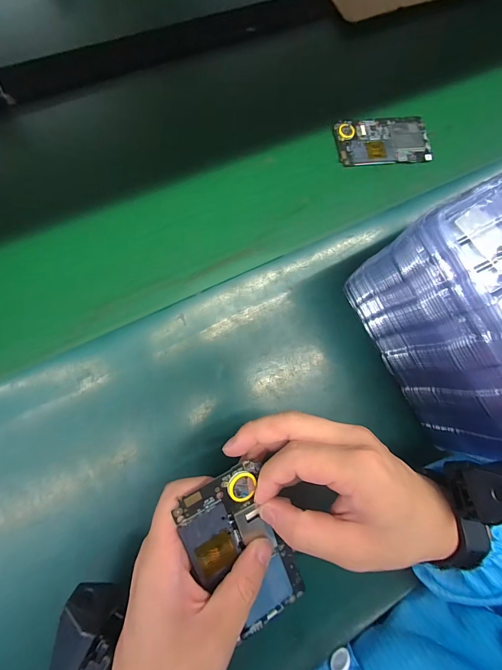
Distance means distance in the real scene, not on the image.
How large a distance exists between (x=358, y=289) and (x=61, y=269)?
0.31m

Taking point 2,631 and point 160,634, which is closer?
point 160,634

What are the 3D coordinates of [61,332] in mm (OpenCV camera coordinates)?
(-187, -2, 303)

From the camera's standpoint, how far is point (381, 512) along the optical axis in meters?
0.19

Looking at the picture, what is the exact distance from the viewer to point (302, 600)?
0.942ft

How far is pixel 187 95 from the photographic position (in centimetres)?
42.5

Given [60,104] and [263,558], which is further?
[60,104]

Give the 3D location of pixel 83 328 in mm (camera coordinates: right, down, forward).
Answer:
(-168, -7, 307)

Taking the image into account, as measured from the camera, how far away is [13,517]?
269 millimetres

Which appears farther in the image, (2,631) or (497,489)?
(2,631)

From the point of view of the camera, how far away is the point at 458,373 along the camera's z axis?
240 millimetres

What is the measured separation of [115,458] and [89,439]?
30 millimetres

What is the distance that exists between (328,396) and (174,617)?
22.0 cm

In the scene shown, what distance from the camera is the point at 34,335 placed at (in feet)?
0.98

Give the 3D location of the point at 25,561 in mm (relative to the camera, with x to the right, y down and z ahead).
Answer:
(-195, 196, 266)

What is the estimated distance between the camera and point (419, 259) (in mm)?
223

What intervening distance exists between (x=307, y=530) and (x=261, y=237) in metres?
0.28

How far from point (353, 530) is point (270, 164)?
1.244 feet

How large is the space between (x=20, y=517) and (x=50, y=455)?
5.4 centimetres

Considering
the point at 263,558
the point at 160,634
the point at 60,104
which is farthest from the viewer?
the point at 60,104

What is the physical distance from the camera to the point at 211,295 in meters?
0.32

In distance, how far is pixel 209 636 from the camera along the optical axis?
17.8cm

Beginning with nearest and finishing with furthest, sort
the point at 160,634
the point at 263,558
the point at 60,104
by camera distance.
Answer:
1. the point at 160,634
2. the point at 263,558
3. the point at 60,104
